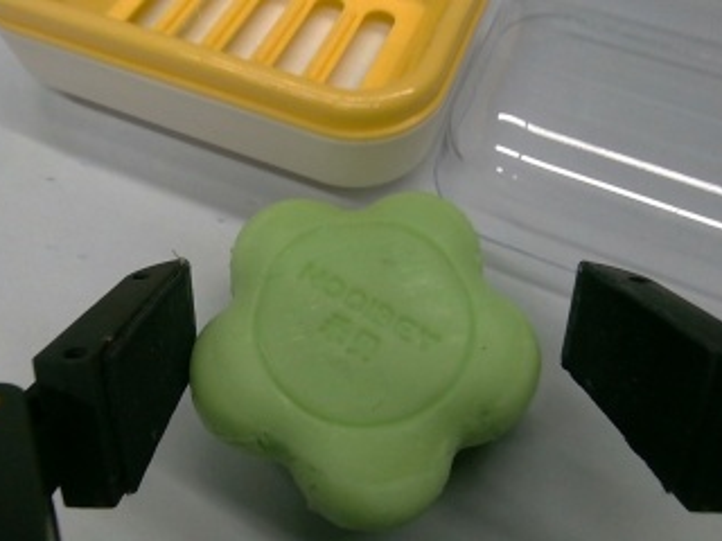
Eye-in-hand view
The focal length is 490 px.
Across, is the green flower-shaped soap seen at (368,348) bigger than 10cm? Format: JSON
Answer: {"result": false}
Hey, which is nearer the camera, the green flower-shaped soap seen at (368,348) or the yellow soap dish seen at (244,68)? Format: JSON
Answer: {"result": "green flower-shaped soap"}
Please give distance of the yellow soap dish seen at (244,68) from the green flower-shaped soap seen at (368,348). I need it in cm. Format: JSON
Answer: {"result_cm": 6.9}
